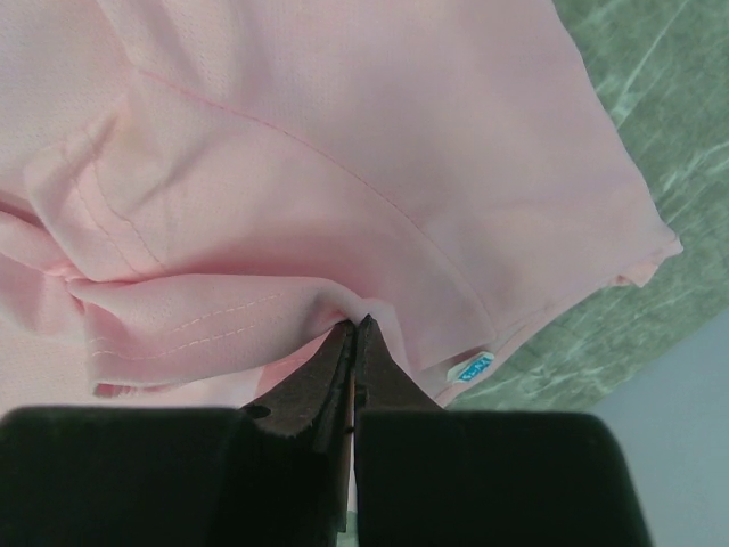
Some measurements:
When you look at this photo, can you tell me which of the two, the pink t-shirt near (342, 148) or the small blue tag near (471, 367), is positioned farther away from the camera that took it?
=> the small blue tag
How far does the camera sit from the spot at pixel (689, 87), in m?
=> about 0.18 m
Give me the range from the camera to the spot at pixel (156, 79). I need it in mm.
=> about 119 mm
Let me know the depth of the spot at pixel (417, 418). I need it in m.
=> about 0.03 m
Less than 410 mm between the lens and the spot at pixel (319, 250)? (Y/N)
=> Y
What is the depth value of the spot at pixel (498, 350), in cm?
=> about 24 cm
